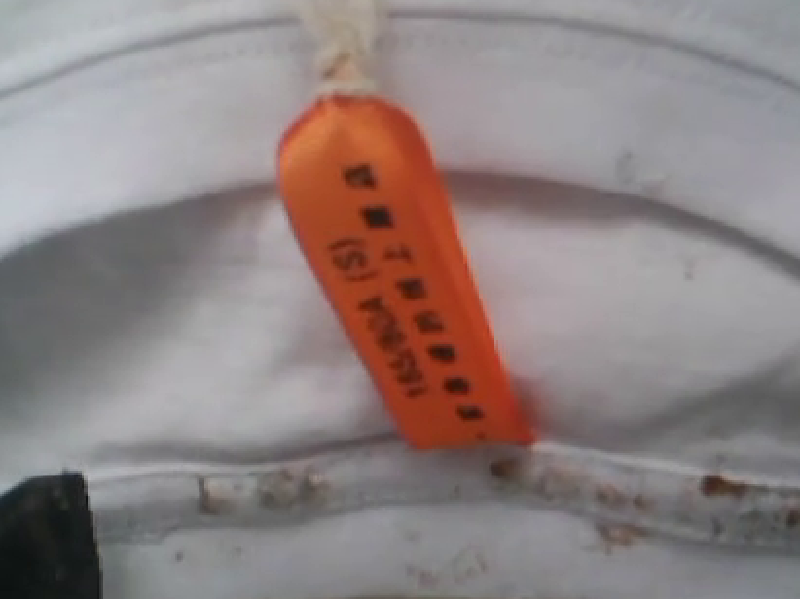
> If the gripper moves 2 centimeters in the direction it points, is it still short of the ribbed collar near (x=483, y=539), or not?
Nope
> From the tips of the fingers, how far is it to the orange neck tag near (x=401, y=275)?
About 38 millimeters.
